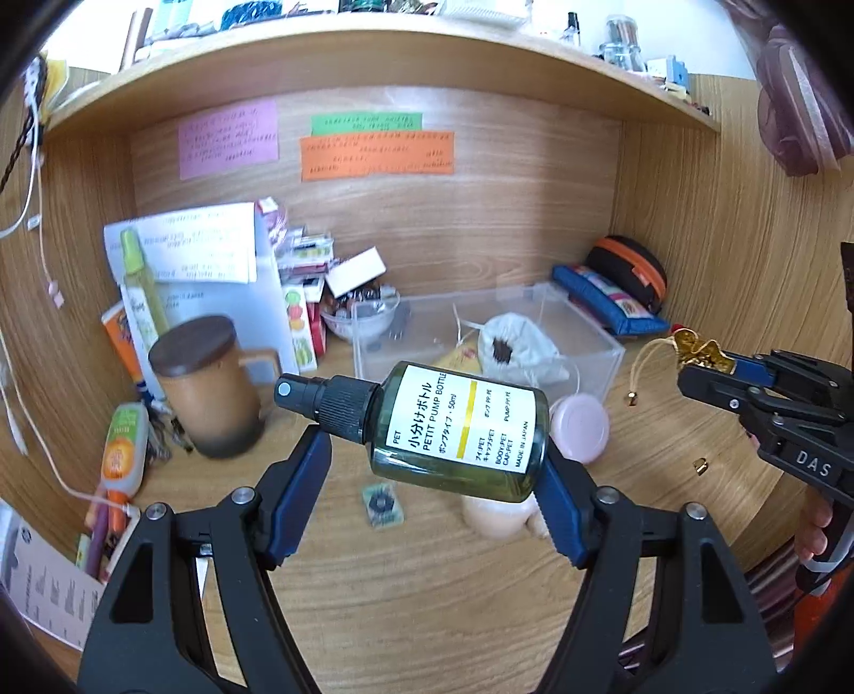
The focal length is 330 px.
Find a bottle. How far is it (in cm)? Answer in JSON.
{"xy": [467, 434], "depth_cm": 8.9}
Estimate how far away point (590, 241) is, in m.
0.53
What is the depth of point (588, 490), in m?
0.07
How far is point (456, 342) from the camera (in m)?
0.42
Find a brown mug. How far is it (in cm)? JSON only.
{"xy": [200, 360], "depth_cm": 20.7}
